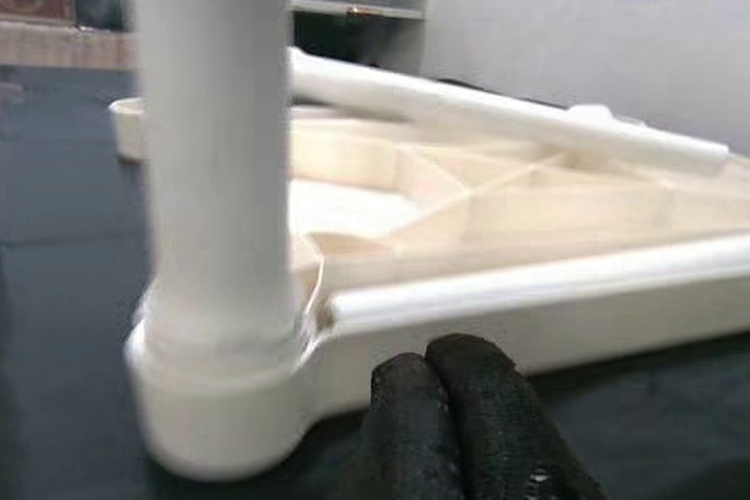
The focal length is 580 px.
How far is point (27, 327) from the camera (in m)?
0.23
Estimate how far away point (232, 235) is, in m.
0.15
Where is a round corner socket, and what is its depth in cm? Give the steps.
Pixel: (218, 420)
Edge pixels: (137, 396), (309, 422)
Apparent size = √((309 − 137)² + (422 − 396)²) = 174 px
True size ≈ 5.2 cm
Distance from the camera = focal length × true size ÷ apparent size = 580 × 5.2 ÷ 174 = 17.3 cm
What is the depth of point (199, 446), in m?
0.17
